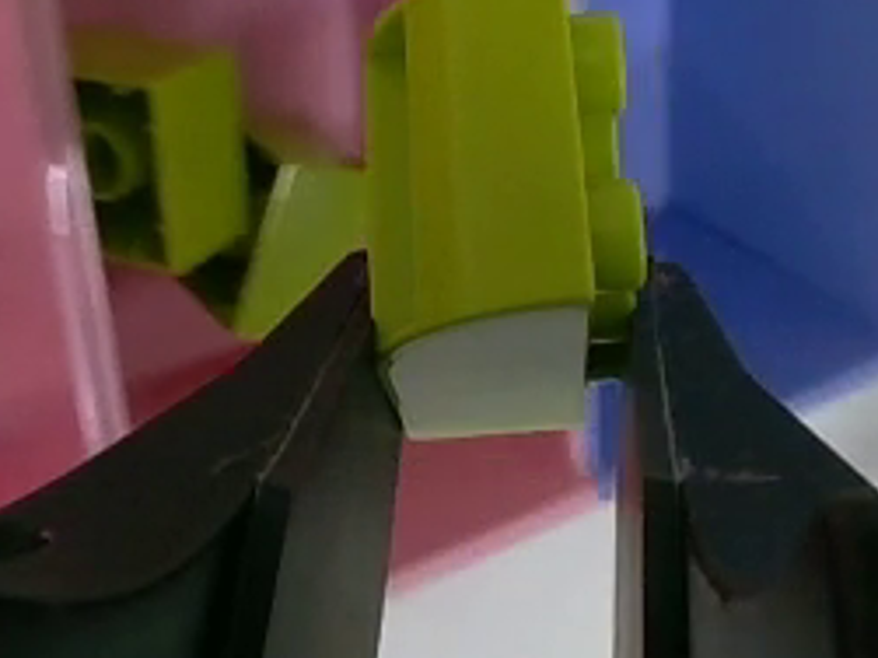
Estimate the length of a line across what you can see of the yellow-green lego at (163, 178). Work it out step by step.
Real size ≈ 3.5 cm
Opposite edges: (152, 41), (172, 271)
Apparent size = √((172 - 152)² + (271 - 41)²) = 231 px
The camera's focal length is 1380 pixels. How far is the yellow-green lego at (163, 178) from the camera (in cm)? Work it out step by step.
Distance = focal length × real size / apparent size = 1380 × 3.5 / 231 = 20.9 cm
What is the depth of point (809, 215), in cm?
27.3
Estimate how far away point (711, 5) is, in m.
0.285
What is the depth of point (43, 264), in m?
0.173
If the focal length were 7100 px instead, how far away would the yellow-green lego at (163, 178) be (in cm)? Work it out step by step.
Distance = focal length × real size / apparent size = 7100 × 3.5 / 231 = 107.6 cm
